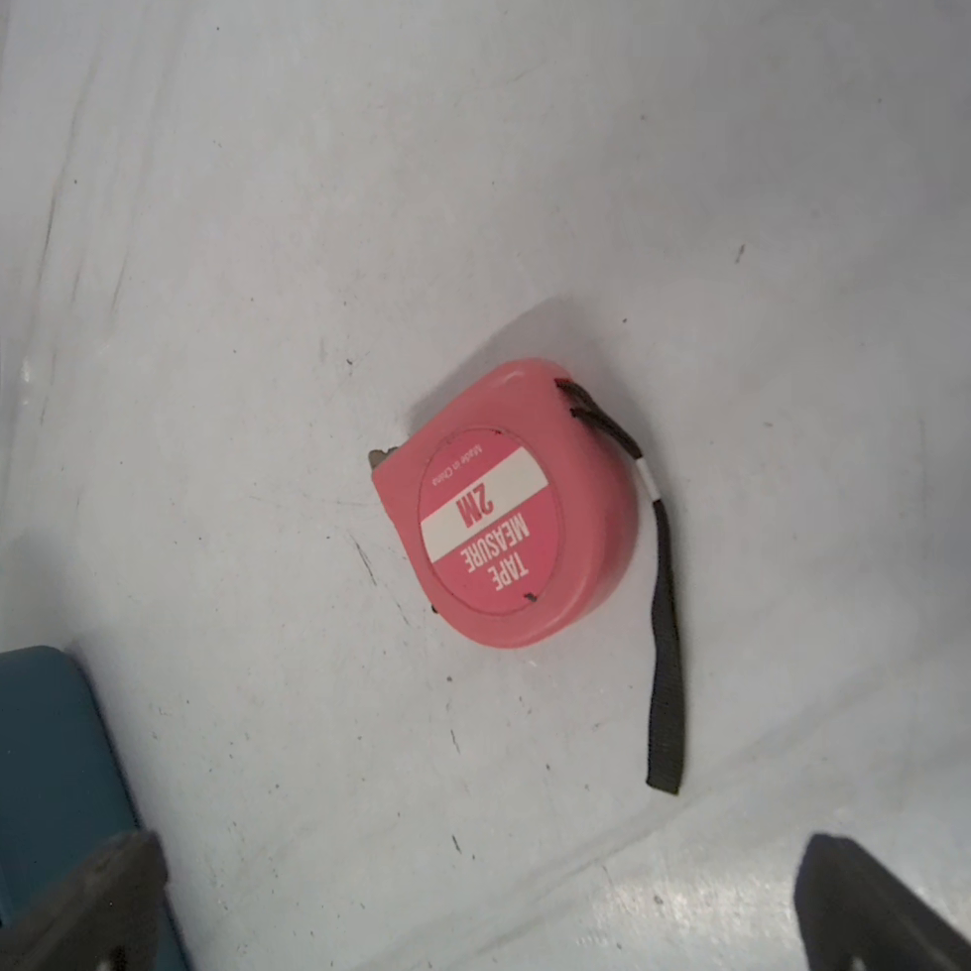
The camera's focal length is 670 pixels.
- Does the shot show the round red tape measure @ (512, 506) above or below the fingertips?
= above
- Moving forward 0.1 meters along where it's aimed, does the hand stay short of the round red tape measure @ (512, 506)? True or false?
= false
